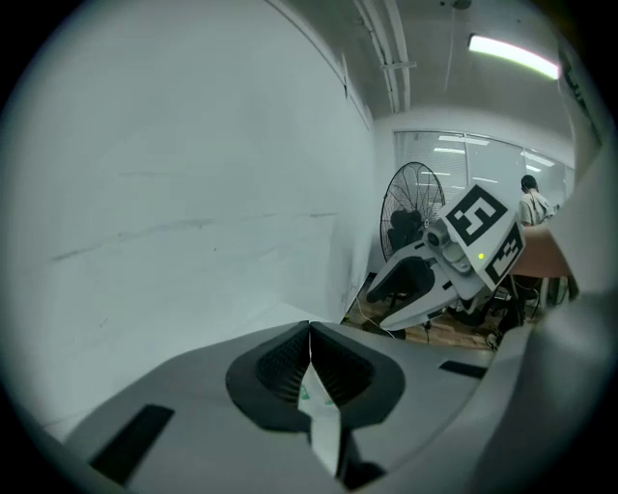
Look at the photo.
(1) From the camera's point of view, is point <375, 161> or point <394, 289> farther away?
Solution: point <375, 161>
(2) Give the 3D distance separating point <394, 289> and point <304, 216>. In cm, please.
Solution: 46.9 cm
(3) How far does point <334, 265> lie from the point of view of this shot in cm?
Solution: 94.8 cm
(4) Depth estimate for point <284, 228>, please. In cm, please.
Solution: 50.5 cm
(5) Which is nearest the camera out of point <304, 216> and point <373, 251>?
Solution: point <304, 216>
